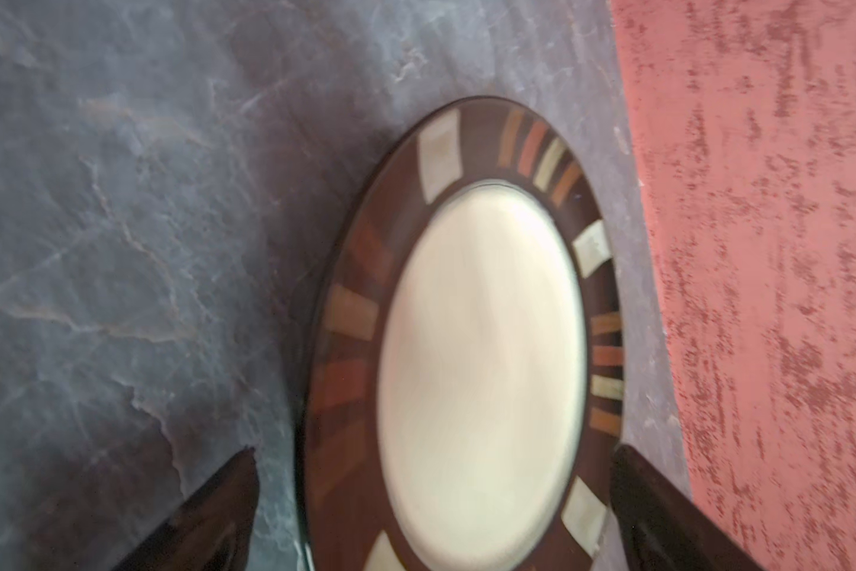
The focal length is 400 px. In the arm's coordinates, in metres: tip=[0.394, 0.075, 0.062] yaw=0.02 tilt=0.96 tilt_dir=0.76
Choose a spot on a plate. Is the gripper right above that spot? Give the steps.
Plate: at (485, 369)
Going straight down, the gripper lands at: (352, 441)
Gap right in the picture ≈ 0.076 m
Gap up in the picture ≈ 0.007 m
Picture right, in the arm's axes = (cos(yaw), sin(yaw)) = (cos(0.02), sin(0.02)) = (1.000, 0.020)
Picture up, in the arm's axes = (-sin(yaw), cos(yaw)) = (-0.020, 1.000)
Move = gap right × picture right + gap up × picture up = 0.076 × (1.000, 0.020) + 0.007 × (-0.020, 1.000) = (0.076, 0.009) m
New position = tip + move = (0.394, 0.075) + (0.076, 0.009) = (0.470, 0.084) m
Distance to move = √(0.076² + 0.009²) = 0.077 m
Lined up (within 0.02 m)? 0.077 ≥ 0.02, so no
